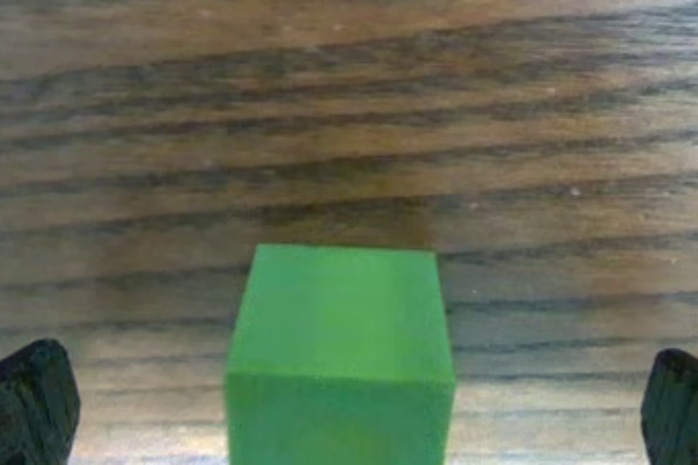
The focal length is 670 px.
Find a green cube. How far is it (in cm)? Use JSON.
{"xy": [332, 386], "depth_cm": 7.4}
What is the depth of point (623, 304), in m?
0.100
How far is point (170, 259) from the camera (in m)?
0.097
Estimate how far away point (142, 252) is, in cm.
9.7
